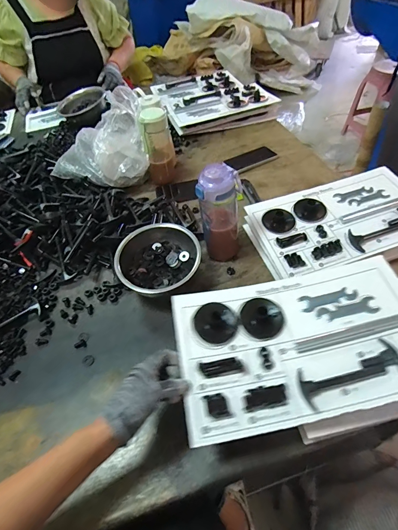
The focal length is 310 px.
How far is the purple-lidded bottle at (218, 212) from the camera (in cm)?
63.5
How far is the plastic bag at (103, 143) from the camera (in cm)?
84.8
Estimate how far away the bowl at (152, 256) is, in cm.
66.5
